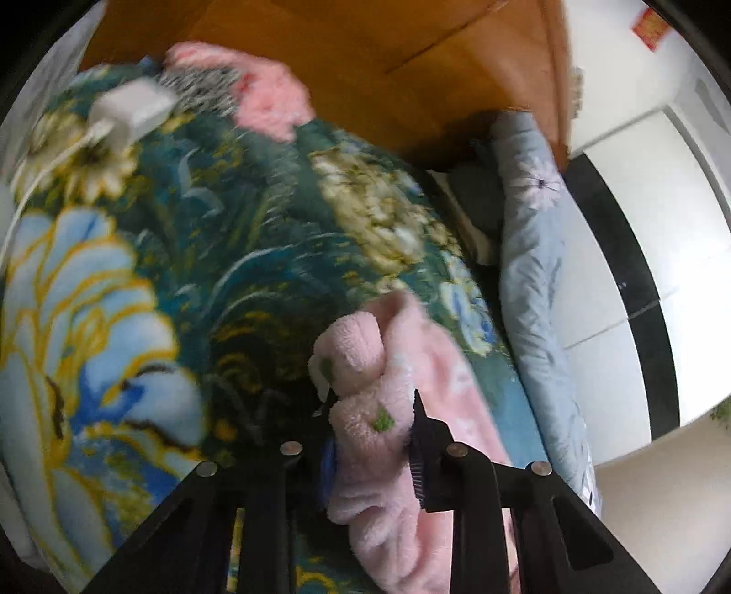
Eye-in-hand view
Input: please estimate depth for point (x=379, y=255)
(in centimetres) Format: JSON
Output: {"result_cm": 30.8}
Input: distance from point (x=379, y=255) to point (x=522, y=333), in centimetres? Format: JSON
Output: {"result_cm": 39.3}
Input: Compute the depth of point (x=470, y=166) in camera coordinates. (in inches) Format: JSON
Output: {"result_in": 22.1}
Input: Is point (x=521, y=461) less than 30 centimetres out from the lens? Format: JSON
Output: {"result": false}
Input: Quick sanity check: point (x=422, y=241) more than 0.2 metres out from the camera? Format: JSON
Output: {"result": true}
